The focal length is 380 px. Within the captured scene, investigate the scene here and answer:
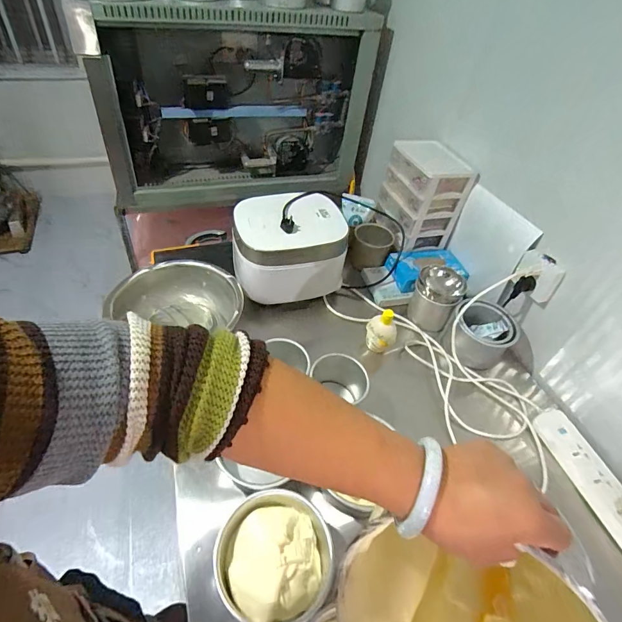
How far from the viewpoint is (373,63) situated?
1.10 meters

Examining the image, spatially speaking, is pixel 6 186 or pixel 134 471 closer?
pixel 134 471

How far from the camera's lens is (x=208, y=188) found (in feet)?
4.03

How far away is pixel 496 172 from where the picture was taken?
4.121 ft

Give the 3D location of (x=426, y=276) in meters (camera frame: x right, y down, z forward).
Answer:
(0.269, -0.084, 0.894)

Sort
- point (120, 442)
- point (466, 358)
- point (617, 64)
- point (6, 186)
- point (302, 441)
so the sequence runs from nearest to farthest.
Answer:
point (120, 442) < point (302, 441) < point (466, 358) < point (617, 64) < point (6, 186)

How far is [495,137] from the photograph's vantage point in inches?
47.40

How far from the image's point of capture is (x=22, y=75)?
188.3cm

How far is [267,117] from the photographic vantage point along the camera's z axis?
4.055 feet

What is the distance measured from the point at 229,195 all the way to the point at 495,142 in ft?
2.94

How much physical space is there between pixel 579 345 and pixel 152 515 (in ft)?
4.08

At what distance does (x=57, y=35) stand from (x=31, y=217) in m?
0.93

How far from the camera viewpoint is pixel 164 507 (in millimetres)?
1220

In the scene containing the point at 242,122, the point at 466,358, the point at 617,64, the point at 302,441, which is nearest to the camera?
the point at 302,441

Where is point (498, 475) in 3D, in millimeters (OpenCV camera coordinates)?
(141, 122, 302)

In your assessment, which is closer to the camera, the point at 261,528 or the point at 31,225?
the point at 261,528

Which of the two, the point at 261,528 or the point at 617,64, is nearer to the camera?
the point at 261,528

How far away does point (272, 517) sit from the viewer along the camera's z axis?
586 millimetres

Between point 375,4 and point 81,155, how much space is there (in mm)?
1970

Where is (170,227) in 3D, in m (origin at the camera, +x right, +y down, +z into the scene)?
(-0.624, -0.372, 1.634)

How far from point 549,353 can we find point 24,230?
2.40 meters

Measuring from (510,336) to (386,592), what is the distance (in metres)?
0.58

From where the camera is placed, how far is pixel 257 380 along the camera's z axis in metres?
0.28
